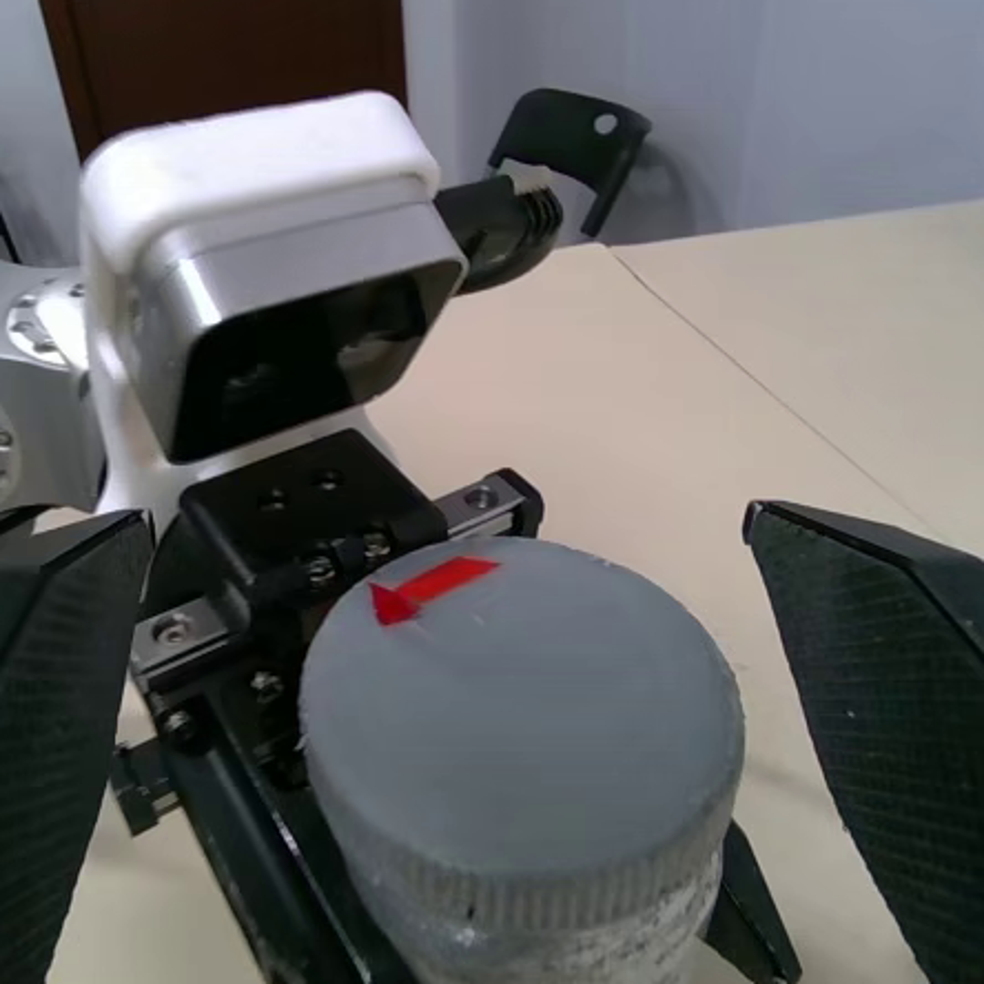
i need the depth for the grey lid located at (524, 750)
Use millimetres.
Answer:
81 millimetres or so.
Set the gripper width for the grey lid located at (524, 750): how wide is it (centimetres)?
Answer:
Best guess: 4.2 centimetres.
